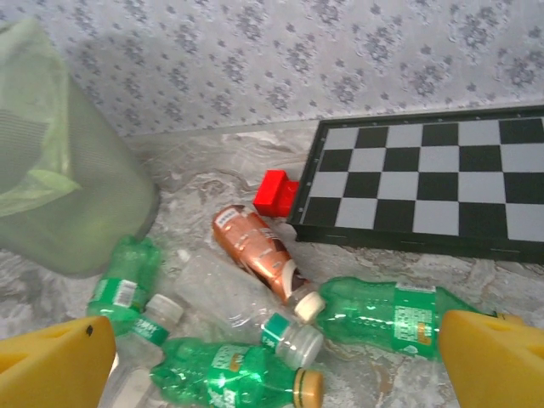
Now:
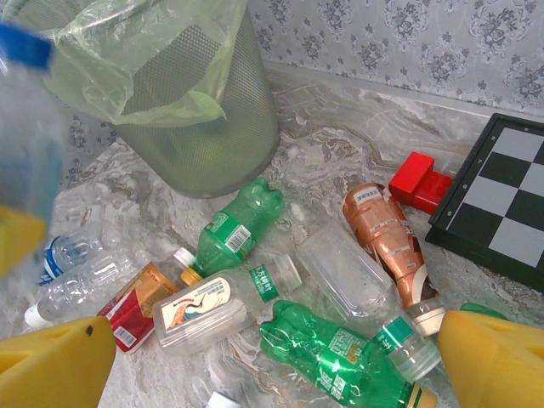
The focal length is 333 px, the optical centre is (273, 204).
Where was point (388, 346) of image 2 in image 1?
[272, 344]
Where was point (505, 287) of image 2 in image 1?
[365, 256]
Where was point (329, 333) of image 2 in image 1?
[212, 352]
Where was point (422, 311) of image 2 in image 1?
[297, 301]
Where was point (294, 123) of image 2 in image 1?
[171, 180]
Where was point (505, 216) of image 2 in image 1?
[343, 196]
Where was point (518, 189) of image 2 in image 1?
[348, 172]
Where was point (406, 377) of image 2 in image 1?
[294, 367]
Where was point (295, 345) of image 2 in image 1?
[183, 377]
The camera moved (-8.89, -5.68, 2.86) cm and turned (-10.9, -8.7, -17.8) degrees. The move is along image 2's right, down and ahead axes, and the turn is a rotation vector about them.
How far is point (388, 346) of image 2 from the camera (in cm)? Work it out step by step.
In image 1: (272, 344)
Lens distortion: small
With the camera's turn undone = (272, 344) rotated by (10.9, 8.7, 17.8) degrees = (290, 276)
Disparity in x = 290 - 388 = -98 px
Pixels from centre = 290 - 273 = 17 px
Depth = (focal length × move right - pixels from centre × move ahead) / disparity = (333 × (-8.89) - 17 × 2.86) / (-98) = (-2960.37 - 48.62) / (-98) = -3008.99 / (-98) = 30.7 cm
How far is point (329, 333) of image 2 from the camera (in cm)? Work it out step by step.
In image 1: (212, 352)
Lens distortion: small
With the camera's turn undone = (212, 352) rotated by (10.9, 8.7, 17.8) degrees = (235, 264)
Disparity in x = 235 - 329 = -94 px
Pixels from centre = 235 - 273 = -38 px
Depth = (focal length × move right - pixels from centre × move ahead) / disparity = (333 × (-8.89) - (-38) × 2.86) / (-94) = (-2960.37 - (-108.68)) / (-94) = -2851.69 / (-94) = 30.3 cm
